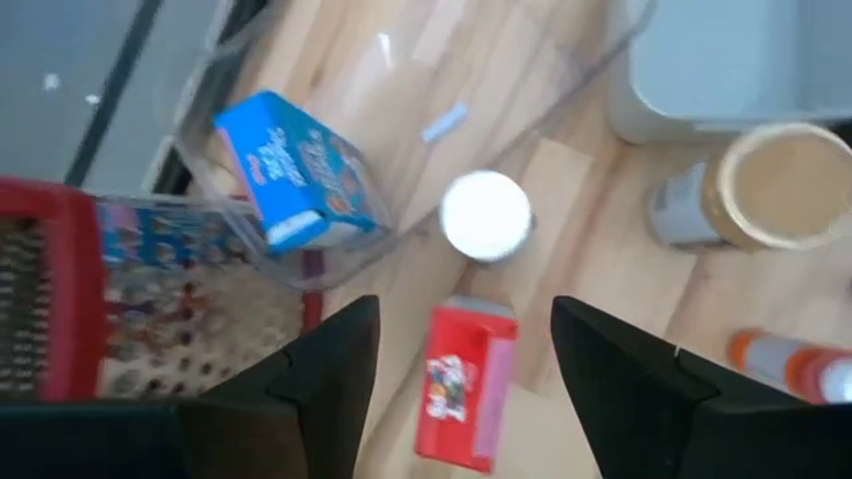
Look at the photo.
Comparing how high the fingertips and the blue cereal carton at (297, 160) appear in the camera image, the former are lower.
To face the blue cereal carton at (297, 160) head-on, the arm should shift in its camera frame up.
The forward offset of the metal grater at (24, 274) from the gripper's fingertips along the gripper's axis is 0.050 m.
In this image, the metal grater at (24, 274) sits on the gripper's left.
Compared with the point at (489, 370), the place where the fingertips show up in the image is higher.
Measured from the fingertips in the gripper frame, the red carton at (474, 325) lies 0.011 m to the right, 0.050 m down and 0.081 m forward.
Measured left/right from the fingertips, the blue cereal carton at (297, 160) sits 0.077 m to the left.
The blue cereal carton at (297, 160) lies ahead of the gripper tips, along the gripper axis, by 0.121 m.
